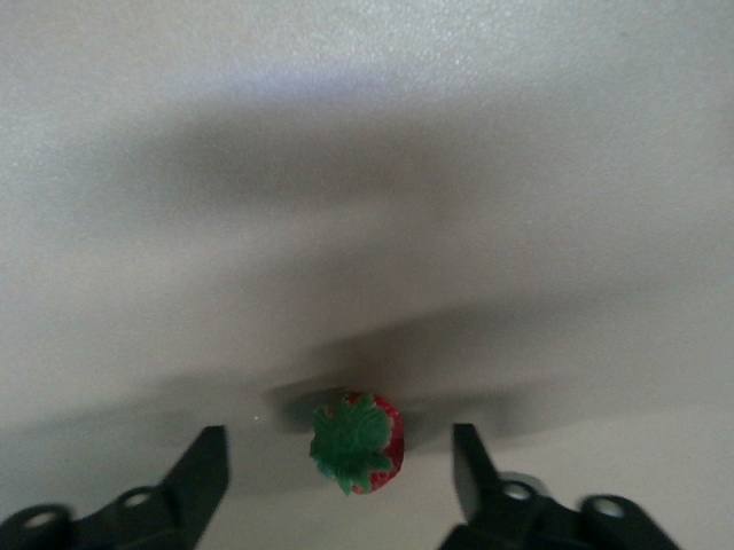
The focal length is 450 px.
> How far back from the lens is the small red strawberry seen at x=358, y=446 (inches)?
6 inches or so.
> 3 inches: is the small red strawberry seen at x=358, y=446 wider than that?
No
